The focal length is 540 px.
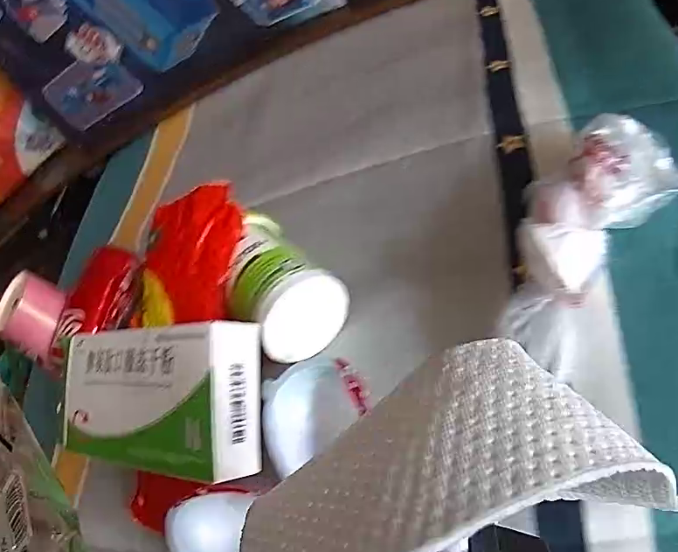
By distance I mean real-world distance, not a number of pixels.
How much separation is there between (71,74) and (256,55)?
0.811 feet

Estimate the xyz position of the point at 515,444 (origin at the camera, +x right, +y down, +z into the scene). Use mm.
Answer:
(28, 27, 80)

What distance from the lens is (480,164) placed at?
0.998 ft

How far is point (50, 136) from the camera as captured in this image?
2.232 ft

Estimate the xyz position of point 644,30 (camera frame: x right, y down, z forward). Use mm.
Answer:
(201, -184, 307)

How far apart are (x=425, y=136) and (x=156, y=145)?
34.0 cm

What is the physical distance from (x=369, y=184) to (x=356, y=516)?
27.9 centimetres

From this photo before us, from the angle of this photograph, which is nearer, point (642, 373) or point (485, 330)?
point (642, 373)

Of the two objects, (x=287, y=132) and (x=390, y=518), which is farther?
(x=287, y=132)

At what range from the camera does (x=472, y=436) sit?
8.5cm

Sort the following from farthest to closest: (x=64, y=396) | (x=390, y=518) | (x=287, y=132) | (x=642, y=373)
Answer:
(x=287, y=132) → (x=64, y=396) → (x=642, y=373) → (x=390, y=518)

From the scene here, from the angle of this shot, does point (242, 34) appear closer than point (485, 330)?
No

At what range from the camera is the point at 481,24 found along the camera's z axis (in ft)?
1.290

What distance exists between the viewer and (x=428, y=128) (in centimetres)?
34.6

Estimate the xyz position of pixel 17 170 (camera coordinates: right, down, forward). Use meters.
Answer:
(-0.499, -0.177, 0.712)

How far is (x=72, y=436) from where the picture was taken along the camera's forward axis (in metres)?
0.292

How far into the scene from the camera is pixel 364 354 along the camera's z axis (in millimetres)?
272

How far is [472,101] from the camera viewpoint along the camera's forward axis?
33.9 cm

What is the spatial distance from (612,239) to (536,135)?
0.295ft

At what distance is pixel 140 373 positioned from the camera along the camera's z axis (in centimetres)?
25.9

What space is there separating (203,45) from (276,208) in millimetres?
273

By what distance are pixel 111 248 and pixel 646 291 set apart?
0.346 meters

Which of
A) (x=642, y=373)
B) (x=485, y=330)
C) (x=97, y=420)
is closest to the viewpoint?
(x=642, y=373)
